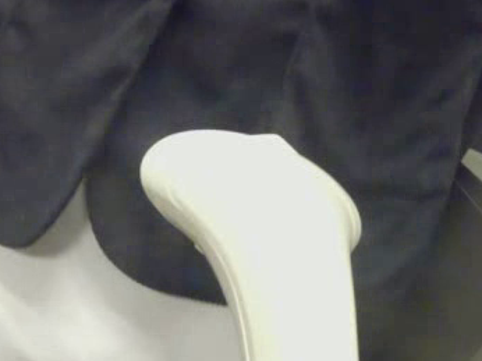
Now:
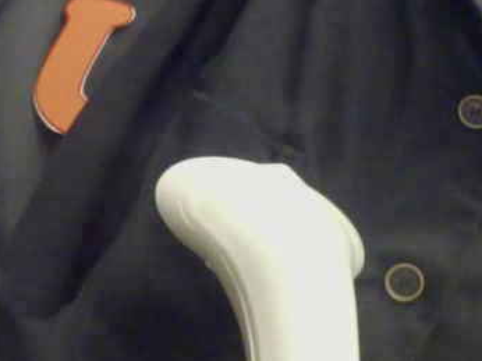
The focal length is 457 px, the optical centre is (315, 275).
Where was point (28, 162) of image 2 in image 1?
out of view
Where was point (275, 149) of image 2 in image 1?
out of view
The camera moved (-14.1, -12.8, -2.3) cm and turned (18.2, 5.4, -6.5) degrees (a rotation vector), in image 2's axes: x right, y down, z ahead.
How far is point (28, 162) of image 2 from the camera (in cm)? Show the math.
In image 1: out of view, so can't triangulate
Estimated depth ≈ 66.5 cm
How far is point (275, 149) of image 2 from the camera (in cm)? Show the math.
In image 1: out of view, so can't triangulate
Estimated depth ≈ 23.1 cm
